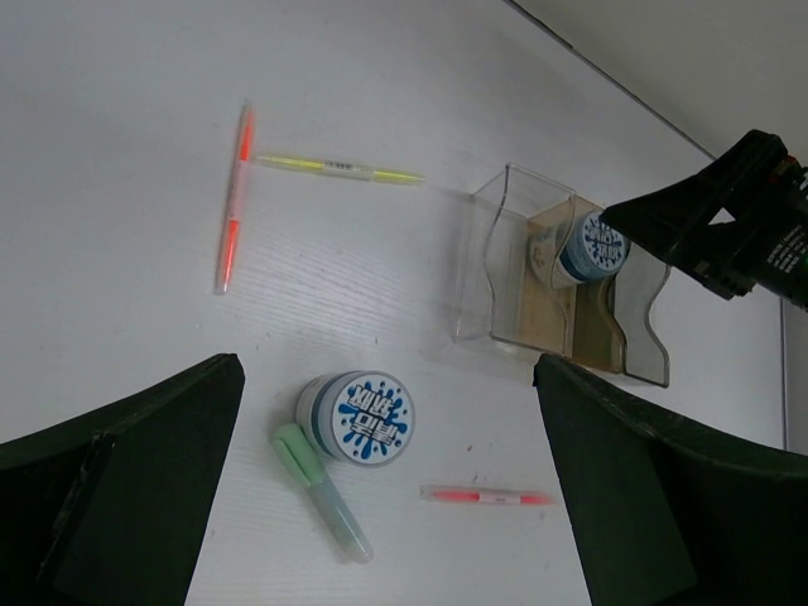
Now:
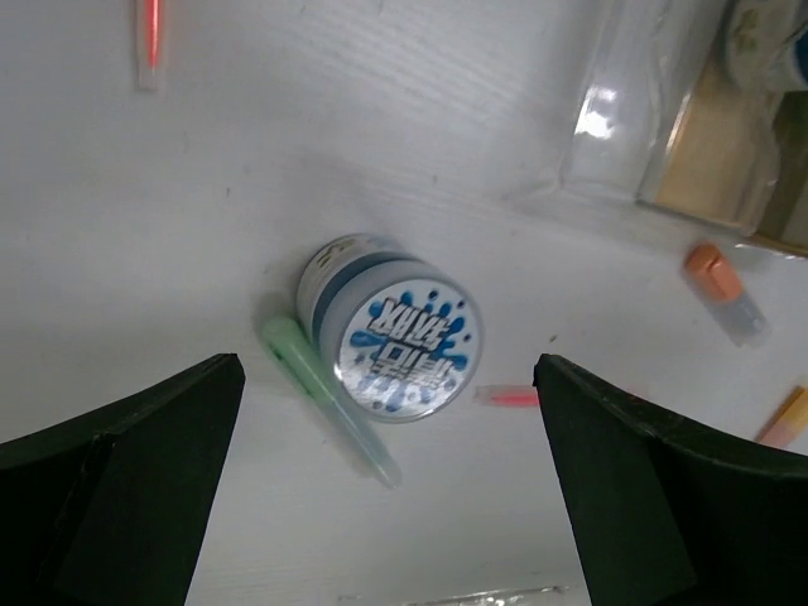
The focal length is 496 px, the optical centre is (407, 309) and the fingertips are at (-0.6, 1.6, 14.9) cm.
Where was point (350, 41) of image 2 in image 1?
[324, 268]
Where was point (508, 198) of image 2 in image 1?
[422, 352]
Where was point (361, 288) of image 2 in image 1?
[341, 383]
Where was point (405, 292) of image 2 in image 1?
[367, 381]
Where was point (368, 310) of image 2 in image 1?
[347, 391]
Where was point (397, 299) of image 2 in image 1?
[362, 386]
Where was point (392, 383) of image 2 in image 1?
[363, 438]
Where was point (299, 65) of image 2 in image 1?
[298, 280]
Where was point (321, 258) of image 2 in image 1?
[312, 384]
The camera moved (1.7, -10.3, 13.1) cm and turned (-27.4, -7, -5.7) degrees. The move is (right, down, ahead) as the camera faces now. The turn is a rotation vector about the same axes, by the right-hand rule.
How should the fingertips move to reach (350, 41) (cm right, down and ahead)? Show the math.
Match in image 1: (324, 268)
Lens distortion: small
Corrected for the turn = (324, 268) rotated by (27.4, 7, 5.7) degrees = (396, -7)
Parallax in y = -7 - 41 = -48 px
Pixels from centre = -7 - 309 = -316 px
Depth = (focal length · move down - pixels from centre · move ahead) / parallax = (496 · (-10.3) - (-316) · 13.1) / (-48) = (-5108.8 - (-4139.6)) / (-48) = -969.2 / (-48) = 20.2 cm
Right of the camera ≈ -2.4 cm
Down from the camera ≈ -11.1 cm
Offset = (right, down, depth) - fingertips = (-2.4, -11.1, 20.2) - (-0.6, 1.6, 14.9) = (-1.8, -12.7, 5.3) cm
Between the fingers? no
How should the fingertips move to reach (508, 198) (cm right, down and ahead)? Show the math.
Match in image 1: (422, 352)
Lens distortion: small
Corrected for the turn = (422, 352) rotated by (27.4, 7, 5.7) degrees = (496, 108)
Parallax in y = 108 - 198 = -90 px
Pixels from centre = 108 - 309 = -201 px
Depth = (focal length · move down - pixels from centre · move ahead) / parallax = (496 · (-10.3) - (-201) · 13.1) / (-90) = (-5108.8 - (-2633.1)) / (-90) = -2475.7 / (-90) = 27.5 cm
Right of the camera = (x - centre x) · depth / focal length = (508 - 407) · 27.5 / 496 = 5.6 cm
Down from the camera = (y - centre y) · depth / focal length = (198 - 309) · 27.5 / 496 = -6.2 cm
Offset = (right, down, depth) - fingertips = (5.6, -6.2, 27.5) - (-0.6, 1.6, 14.9) = (6.2, -7.8, 12.6) cm
Between the fingers? no
